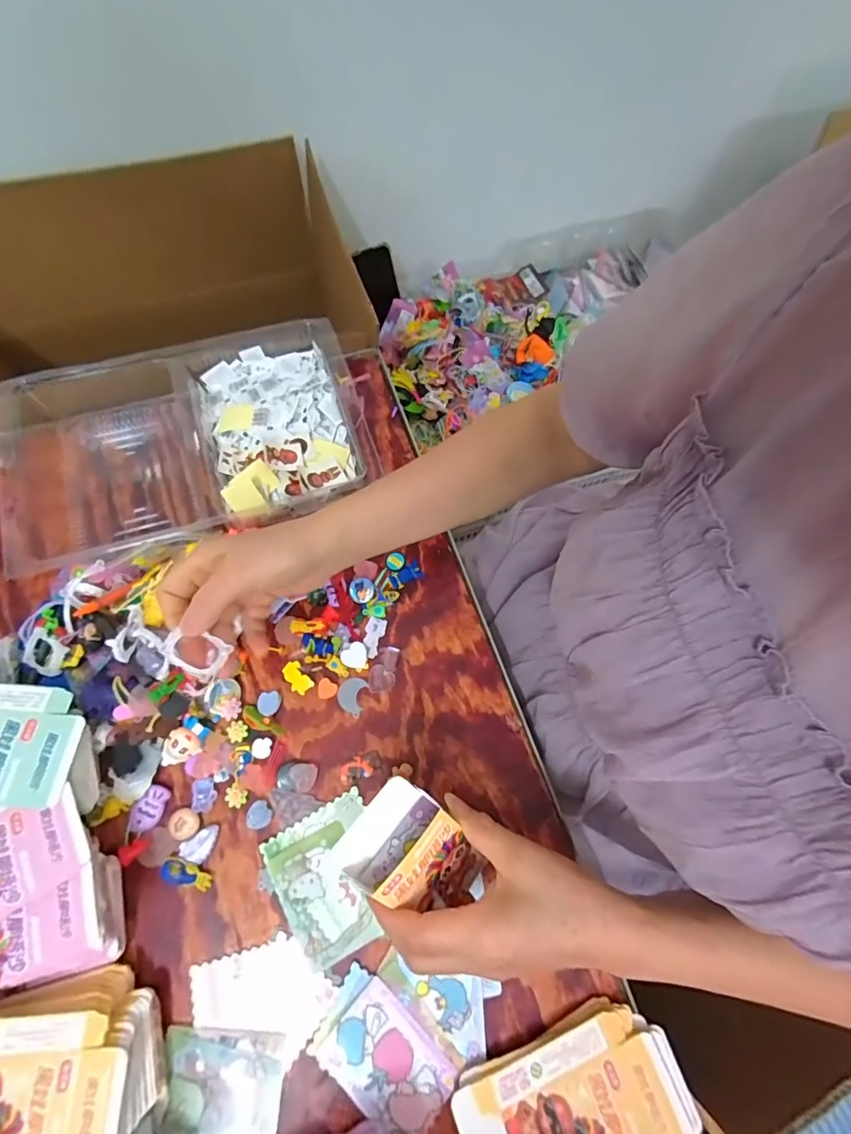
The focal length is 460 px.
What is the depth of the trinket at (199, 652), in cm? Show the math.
Endpoints: (167, 637), (225, 666)
Real size ≈ 4.7 cm
Size in pixels = √((225 − 167)² + (666 − 637)²) = 65 px
Depth = focal length × real size / size in pixels = 460 × 4.7 / 65 = 33.3 cm
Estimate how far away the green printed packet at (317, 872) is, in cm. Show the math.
Endpoints: (305, 817), (364, 947)
Real size ≈ 11.4 cm
Size in pixels = √((364 − 305)² + (947 − 817)²) = 143 px
Depth = focal length × real size / size in pixels = 460 × 11.4 / 143 = 36.7 cm
